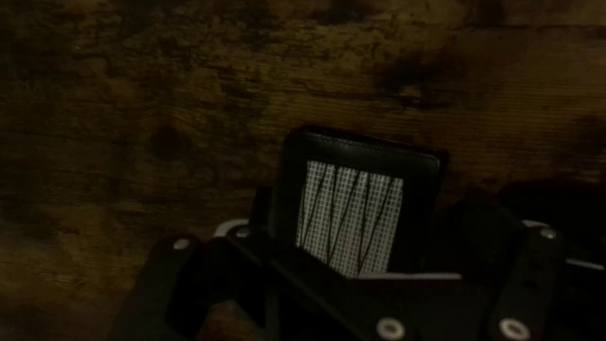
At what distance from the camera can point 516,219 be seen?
0.411 ft

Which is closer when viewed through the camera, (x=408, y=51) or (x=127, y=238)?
(x=408, y=51)

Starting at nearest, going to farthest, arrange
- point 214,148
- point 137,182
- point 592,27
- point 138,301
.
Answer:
point 138,301 < point 592,27 < point 214,148 < point 137,182

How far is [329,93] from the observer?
0.209 m

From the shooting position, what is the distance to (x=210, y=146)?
236 millimetres

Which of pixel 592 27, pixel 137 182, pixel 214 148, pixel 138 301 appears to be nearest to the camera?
pixel 138 301

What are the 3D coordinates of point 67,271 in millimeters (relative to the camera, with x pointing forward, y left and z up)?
(299, 204, -86)

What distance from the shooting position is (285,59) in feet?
0.682

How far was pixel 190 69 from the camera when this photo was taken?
0.724 ft

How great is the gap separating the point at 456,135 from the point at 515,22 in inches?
2.52

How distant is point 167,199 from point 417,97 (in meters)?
0.187

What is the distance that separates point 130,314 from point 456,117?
18.7 centimetres

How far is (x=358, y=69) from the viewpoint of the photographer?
0.202 metres

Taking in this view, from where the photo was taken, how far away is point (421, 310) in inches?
3.29

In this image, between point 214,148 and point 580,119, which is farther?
point 214,148

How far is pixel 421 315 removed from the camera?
0.082 meters

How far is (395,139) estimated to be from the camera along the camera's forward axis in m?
0.211

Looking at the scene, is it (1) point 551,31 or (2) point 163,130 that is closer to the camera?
(1) point 551,31

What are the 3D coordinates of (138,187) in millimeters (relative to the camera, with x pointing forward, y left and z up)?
(258, 124, -12)

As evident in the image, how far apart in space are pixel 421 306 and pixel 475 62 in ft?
0.503

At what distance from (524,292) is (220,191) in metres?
0.200

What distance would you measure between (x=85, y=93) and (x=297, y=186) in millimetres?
163

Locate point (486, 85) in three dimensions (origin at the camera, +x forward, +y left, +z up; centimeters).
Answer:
(19.2, -10.0, 4.8)
